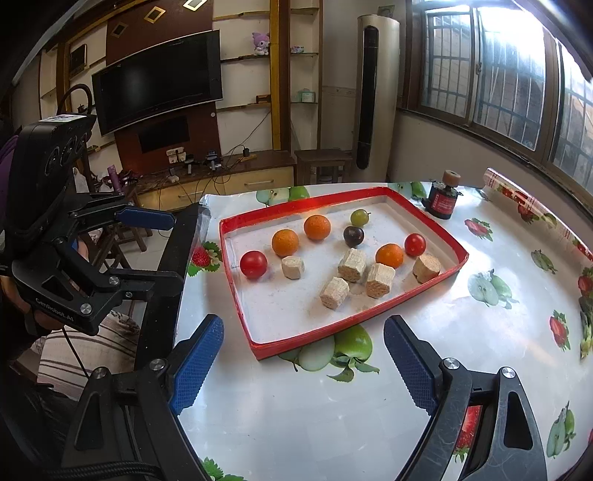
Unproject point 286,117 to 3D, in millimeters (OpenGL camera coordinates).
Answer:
(-137, 1219, -1759)

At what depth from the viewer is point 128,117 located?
1.282 meters

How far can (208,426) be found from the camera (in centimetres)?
13.8

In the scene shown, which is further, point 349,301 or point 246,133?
point 246,133

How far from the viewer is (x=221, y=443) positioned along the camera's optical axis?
12.7 centimetres

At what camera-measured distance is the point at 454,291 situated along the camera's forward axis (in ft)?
0.806

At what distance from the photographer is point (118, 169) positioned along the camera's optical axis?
1632 millimetres

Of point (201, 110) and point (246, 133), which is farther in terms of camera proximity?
point (246, 133)

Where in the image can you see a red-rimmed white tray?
(364,307)

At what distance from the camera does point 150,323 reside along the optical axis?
205 mm

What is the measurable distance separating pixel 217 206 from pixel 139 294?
278 millimetres

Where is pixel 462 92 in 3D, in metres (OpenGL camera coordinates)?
(1.280, 1.303, -1.125)

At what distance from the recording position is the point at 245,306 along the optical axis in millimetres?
235

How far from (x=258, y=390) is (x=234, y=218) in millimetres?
228

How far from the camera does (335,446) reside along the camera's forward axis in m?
0.131

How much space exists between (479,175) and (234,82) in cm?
204.9

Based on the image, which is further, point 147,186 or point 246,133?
point 246,133

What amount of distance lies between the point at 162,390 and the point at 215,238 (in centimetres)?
28.3

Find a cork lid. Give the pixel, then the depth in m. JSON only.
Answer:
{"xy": [451, 179], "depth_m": 0.329}
